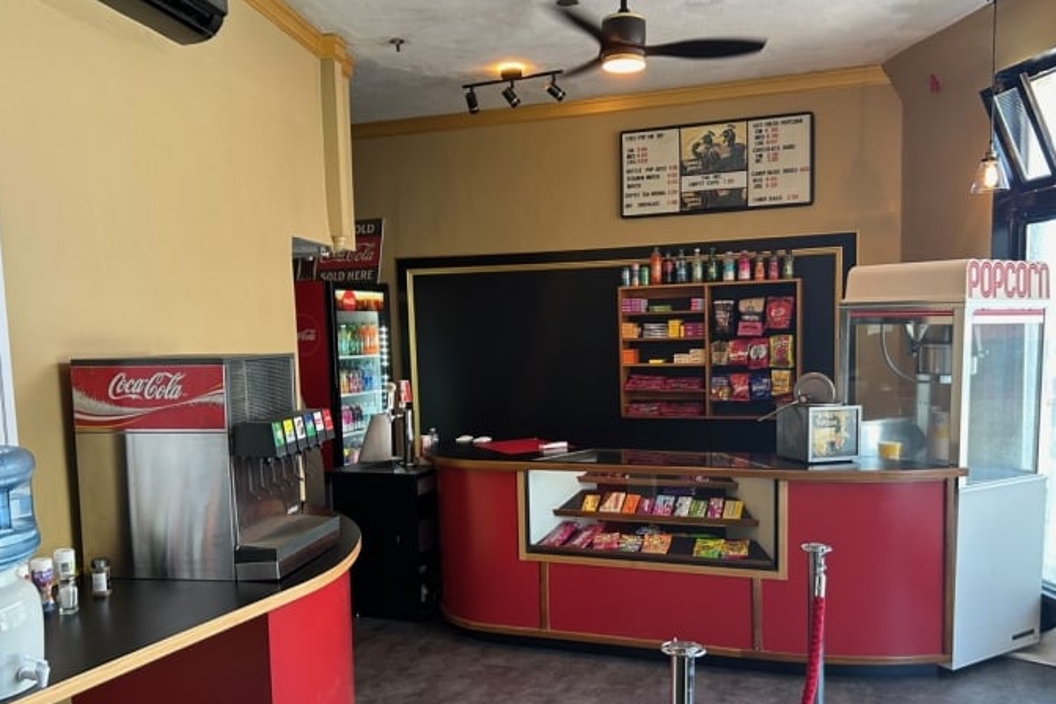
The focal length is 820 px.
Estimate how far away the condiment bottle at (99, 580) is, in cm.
255.3
